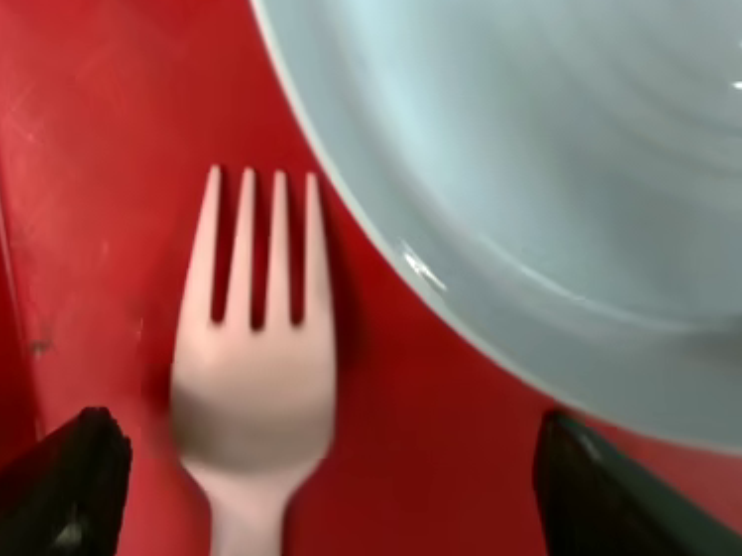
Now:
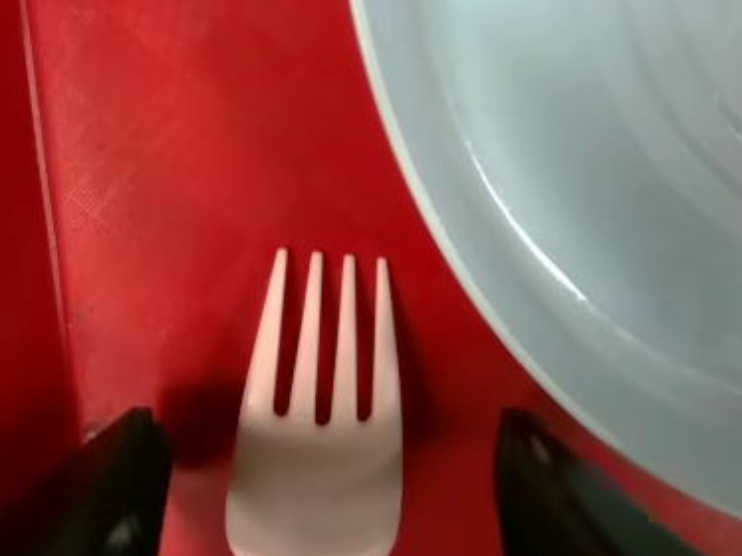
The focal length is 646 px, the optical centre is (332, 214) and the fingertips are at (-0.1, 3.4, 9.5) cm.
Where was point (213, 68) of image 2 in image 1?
out of view
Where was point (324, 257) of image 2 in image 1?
[256, 173]
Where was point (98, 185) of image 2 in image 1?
[33, 107]
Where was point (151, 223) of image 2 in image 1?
[87, 143]
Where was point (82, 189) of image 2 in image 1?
[18, 111]
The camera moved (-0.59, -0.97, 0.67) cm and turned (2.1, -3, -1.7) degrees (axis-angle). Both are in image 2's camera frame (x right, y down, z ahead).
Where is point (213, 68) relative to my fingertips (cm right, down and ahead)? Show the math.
Same point in image 1: out of view, so can't triangulate
Estimated depth ~ 9.6 cm
Right of the camera = (x - centre x) * depth / focal length = (213 - 332) * 9.6 / 646 = -1.8 cm
Down from the camera = (y - centre y) * depth / focal length = (68 - 214) * 9.6 / 646 = -2.2 cm
Offset = (right, down, depth) - fingertips = (-1.8, -2.2, 9.6) - (-0.1, 3.4, 9.5) = (-1.7, -5.6, 0.1) cm
Between the fingers? no
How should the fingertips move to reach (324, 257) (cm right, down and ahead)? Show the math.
Same point in image 1: (256, 173)
Lens distortion: small
Without the rotation = (256, 173) rotated by (-2.1, 3, 1.7) degrees = (291, 195)
Shift in y = 195 - 257 = -62 px
Pixels from centre = 195 - 214 = -19 px
Depth = (focal length * move down - pixels from centre * move ahead) / shift = (646 * (-0.97) - (-19) * 0.67) / (-62) = (-626.62 - (-12.73)) / (-62) = -613.89 / (-62) = 9.9 cm
Right of the camera = (x - centre x) * depth / focal length = (324 - 332) * 9.9 / 646 = -0.1 cm
Down from the camera = (y - centre y) * depth / focal length = (257 - 214) * 9.9 / 646 = 0.7 cm
Offset = (right, down, depth) - fingertips = (-0.1, 0.7, 9.9) - (-0.1, 3.4, 9.5) = (0.0, -2.7, 0.4) cm
Between the fingers? no
